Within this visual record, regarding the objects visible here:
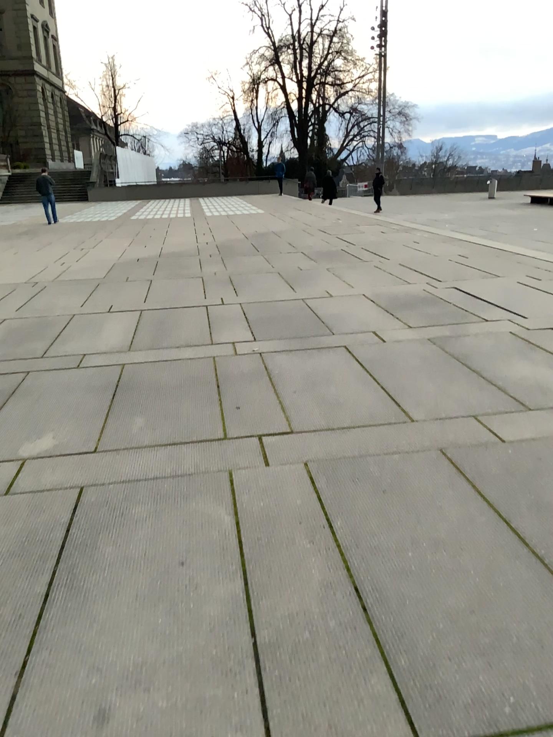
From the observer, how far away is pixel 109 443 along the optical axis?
11.8 ft

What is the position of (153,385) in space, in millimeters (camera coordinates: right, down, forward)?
(-899, 186, 4477)

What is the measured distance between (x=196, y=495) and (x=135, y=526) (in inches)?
14.0

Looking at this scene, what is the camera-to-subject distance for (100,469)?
3277 millimetres

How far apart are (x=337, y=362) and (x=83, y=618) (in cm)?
307

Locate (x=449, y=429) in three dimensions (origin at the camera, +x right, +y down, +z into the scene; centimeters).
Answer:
(102, 40, 359)

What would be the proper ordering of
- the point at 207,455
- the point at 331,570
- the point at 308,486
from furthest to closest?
the point at 207,455, the point at 308,486, the point at 331,570

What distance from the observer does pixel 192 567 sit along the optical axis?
95.3 inches

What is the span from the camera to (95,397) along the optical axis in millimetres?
4312

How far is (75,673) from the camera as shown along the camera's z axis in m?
1.93

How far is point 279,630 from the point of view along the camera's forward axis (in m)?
2.06

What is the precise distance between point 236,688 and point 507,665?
2.74 ft

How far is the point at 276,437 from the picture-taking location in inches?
141

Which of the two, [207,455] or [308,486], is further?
[207,455]

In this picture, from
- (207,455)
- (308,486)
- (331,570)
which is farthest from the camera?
(207,455)

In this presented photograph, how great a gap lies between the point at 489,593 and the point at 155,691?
120cm

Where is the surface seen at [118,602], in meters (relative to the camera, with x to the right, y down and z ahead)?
(-0.58, 0.88, 2.24)

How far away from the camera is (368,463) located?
321 centimetres

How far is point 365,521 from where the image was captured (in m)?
2.68

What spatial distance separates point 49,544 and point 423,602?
61.4 inches

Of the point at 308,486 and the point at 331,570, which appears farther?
the point at 308,486

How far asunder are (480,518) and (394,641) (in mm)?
871
